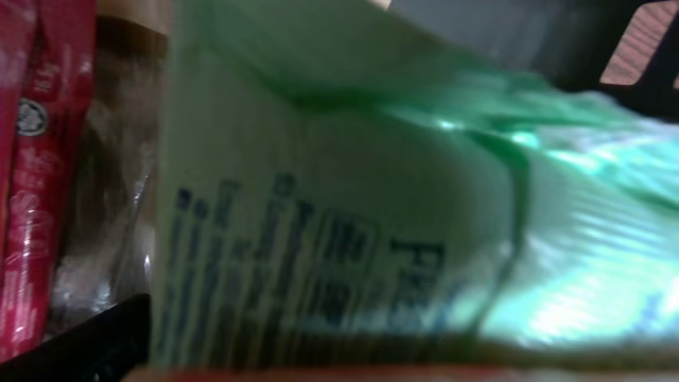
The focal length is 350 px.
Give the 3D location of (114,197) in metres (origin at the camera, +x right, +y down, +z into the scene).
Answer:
(-0.062, 0.002, 0.093)

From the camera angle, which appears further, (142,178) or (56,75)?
(142,178)

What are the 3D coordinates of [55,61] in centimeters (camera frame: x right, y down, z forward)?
(-6.1, -2.8, 7.3)

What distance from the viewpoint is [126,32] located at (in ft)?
0.26

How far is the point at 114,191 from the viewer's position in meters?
0.09

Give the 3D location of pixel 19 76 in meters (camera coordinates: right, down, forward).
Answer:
(-0.067, -0.024, 0.071)

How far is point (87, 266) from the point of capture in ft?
0.32

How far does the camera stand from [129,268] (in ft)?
0.34

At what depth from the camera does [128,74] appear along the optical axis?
0.273 feet

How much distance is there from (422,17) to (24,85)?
11.4 cm

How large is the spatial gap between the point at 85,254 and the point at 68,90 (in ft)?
0.15

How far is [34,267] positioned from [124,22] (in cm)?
6.5

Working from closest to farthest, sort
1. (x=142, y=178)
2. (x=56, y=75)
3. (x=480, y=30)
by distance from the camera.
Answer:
(x=56, y=75), (x=142, y=178), (x=480, y=30)

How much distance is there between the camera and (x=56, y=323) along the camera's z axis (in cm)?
10.0

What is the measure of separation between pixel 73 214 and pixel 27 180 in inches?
0.60

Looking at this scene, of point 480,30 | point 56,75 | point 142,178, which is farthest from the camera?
point 480,30

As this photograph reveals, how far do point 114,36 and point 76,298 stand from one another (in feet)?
0.24

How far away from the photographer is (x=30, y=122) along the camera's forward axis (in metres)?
0.07

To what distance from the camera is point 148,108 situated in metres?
0.09

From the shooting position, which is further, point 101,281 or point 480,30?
point 480,30

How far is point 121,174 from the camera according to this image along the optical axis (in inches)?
3.62
